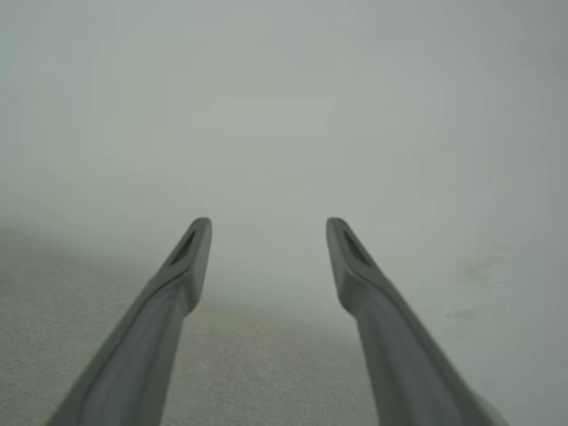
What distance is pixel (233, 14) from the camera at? 47.3 centimeters
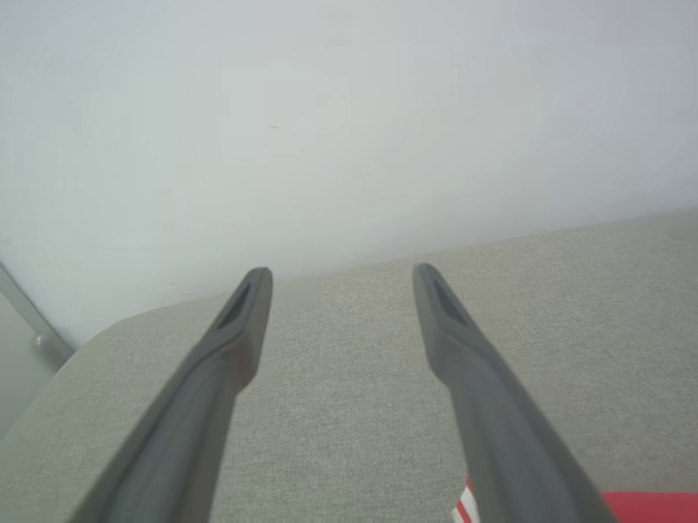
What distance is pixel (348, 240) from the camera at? 62.1 centimeters
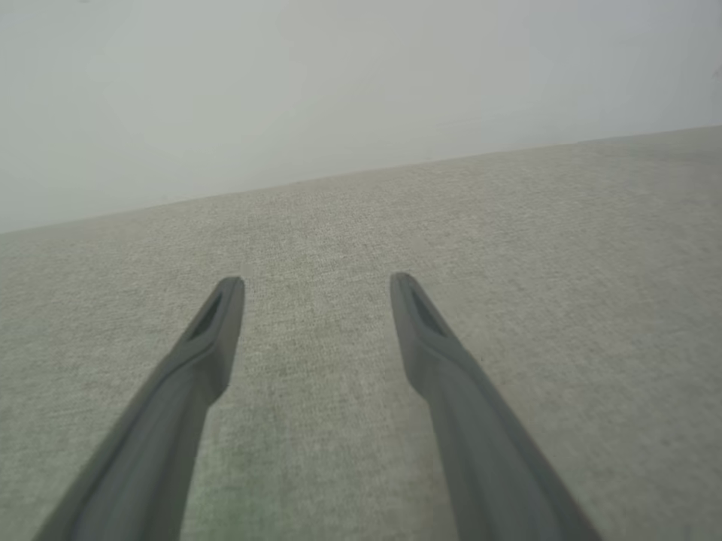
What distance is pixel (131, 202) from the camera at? 45.6 centimeters
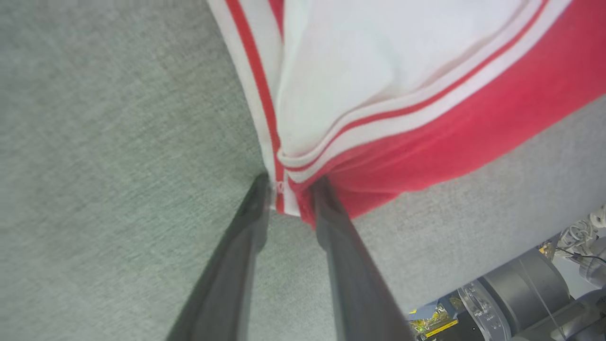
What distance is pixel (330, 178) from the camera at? 9.4 centimeters
